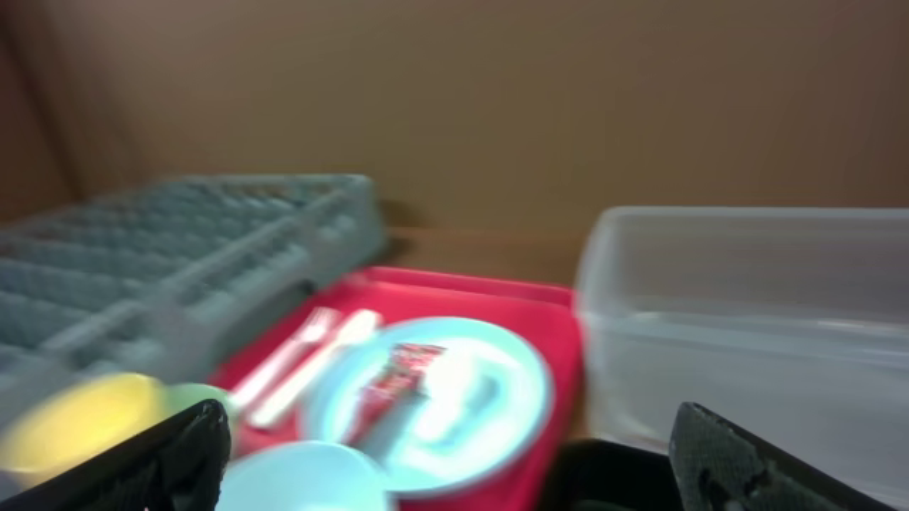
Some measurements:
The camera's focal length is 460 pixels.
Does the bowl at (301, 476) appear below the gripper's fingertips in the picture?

yes

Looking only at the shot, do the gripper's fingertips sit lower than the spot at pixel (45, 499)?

no

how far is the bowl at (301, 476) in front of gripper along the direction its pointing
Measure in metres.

around 0.128 metres

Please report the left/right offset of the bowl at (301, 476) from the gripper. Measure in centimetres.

9.2 centimetres to the left

